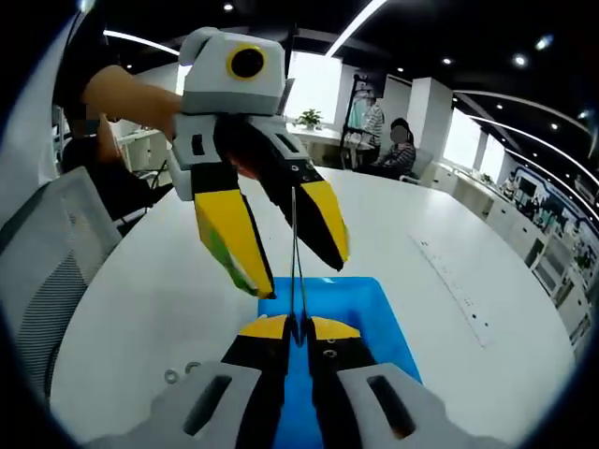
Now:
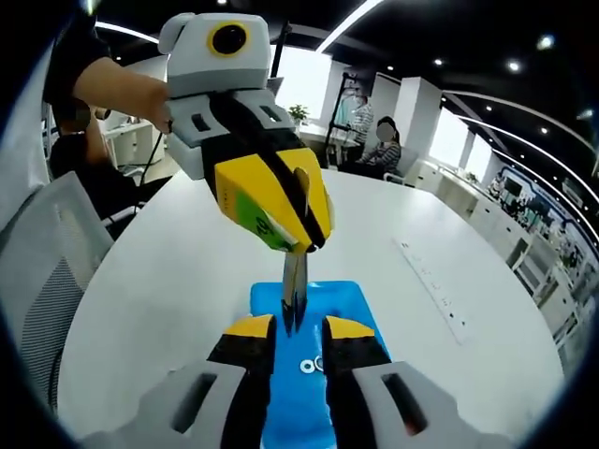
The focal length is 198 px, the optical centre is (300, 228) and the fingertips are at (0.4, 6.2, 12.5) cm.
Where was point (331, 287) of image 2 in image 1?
[348, 283]
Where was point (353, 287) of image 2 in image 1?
[372, 284]
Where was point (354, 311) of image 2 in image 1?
[375, 309]
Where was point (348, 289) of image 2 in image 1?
[367, 286]
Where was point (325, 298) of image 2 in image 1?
[342, 295]
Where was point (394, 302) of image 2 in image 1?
[416, 301]
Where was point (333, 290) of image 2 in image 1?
[350, 286]
